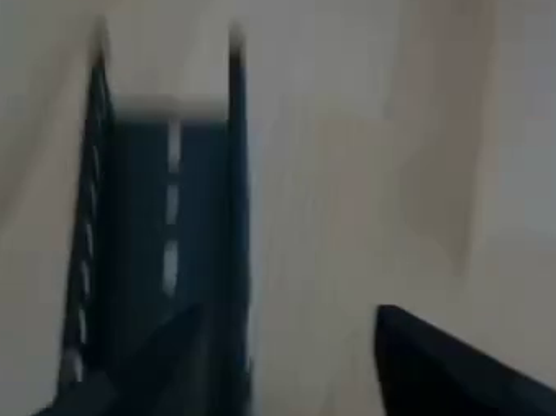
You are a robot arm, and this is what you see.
Would pixel (238,198) be more than 10 centimeters from the camera in this shot?
Options: Yes | No
Yes
What's the distance to pixel (530,357) from the camera position?
Options: 14 centimeters | 20 centimeters | 7 centimeters | 10 centimeters
20 centimeters
Distance of pixel (533,285) from the lens?
Options: 21 centimeters | 10 centimeters
21 centimeters
How much distance separates the camera from pixel (279,330)?
Options: 11 centimeters | 19 centimeters
19 centimeters
Measure how far pixel (2,2) and pixel (333,346) are from each other.
Options: 3 centimeters | 10 centimeters | 5 centimeters | 20 centimeters
20 centimeters
the depth at pixel (2,2)?
Options: 23 centimeters | 13 centimeters
23 centimeters
Checking: how far is pixel (533,285) from pixel (279,330)?
Options: 6 centimeters | 3 centimeters | 10 centimeters
10 centimeters
Estimate the distance that separates pixel (238,198) and pixel (546,331).
Options: 13 centimeters | 6 centimeters | 18 centimeters | 9 centimeters
13 centimeters
